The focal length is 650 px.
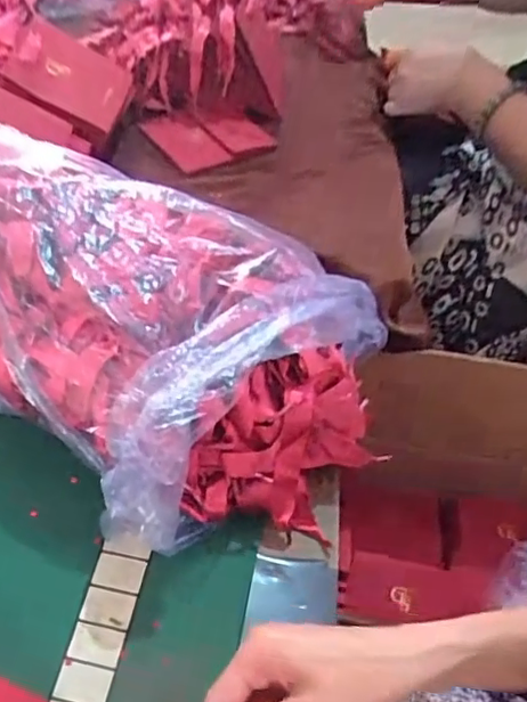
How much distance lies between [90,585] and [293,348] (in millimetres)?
237

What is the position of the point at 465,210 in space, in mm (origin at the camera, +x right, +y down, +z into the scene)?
(241, -160, 934)

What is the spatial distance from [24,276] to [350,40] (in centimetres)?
81.9

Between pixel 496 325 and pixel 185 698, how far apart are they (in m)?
0.702

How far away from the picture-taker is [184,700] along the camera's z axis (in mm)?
417

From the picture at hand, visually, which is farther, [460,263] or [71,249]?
[460,263]

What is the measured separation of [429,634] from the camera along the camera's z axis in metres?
0.341

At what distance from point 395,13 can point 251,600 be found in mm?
959

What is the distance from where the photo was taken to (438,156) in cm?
95.8

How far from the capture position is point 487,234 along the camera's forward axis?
3.051 ft

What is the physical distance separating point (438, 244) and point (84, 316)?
1.966ft

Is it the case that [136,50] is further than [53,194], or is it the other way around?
[136,50]

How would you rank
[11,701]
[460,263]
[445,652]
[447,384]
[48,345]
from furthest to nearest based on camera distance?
[460,263]
[447,384]
[48,345]
[11,701]
[445,652]

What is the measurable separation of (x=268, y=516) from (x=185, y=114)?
608 millimetres

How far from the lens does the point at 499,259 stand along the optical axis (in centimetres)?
93.3

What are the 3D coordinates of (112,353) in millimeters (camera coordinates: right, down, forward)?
(-108, 3, 463)

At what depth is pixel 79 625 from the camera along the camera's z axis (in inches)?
17.51

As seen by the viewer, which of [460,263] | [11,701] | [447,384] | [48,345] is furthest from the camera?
[460,263]

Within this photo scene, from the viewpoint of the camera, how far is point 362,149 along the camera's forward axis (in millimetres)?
919

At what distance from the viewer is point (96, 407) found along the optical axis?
0.454 metres

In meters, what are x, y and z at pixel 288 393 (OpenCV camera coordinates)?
(0.016, 0.034, 0.493)

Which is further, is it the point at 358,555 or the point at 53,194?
the point at 358,555

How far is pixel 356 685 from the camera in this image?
1.058 feet
